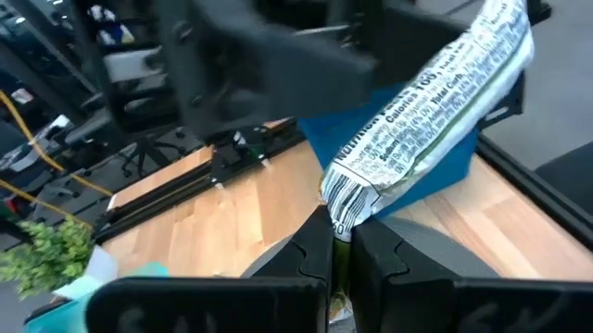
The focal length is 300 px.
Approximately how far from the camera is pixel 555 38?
5.718 ft

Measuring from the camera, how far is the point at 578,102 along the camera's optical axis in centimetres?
137.2

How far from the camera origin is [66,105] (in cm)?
85.3

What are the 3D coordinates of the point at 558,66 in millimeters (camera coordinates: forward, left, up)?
(1580, -1380, 551)

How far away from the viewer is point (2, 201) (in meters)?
3.018

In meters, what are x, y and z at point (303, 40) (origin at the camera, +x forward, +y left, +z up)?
(0.089, -0.001, 0.038)

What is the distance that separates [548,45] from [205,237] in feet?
7.140

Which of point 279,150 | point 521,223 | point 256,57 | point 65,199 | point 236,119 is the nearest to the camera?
point 256,57

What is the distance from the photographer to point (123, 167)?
121.23 inches

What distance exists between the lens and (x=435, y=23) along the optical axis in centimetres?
12.4

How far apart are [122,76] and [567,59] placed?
7.136 ft

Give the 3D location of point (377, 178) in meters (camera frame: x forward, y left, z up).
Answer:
(0.088, -0.023, -0.003)

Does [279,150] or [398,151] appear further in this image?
[279,150]

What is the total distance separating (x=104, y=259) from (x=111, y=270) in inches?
0.98

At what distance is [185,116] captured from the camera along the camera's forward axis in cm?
11.9

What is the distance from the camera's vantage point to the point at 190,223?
57.6 cm

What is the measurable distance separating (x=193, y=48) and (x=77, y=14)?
3.6 centimetres

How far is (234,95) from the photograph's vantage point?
11.9 centimetres

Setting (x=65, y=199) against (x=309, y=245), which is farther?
(x=65, y=199)

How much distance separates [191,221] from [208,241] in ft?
0.272

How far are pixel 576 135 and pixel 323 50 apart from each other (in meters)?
1.663

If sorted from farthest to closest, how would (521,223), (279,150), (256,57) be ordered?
1. (279,150)
2. (521,223)
3. (256,57)

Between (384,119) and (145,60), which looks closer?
(384,119)
